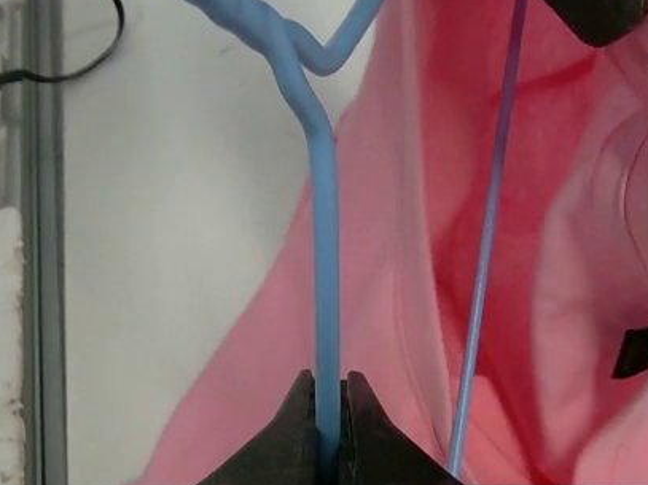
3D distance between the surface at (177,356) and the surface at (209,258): 6 centimeters.
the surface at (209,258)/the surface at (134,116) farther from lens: The surface at (134,116).
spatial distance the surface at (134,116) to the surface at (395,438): 36 centimeters.
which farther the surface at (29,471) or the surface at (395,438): The surface at (29,471).
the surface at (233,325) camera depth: 32 centimeters.
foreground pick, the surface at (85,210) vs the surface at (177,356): The surface at (177,356).
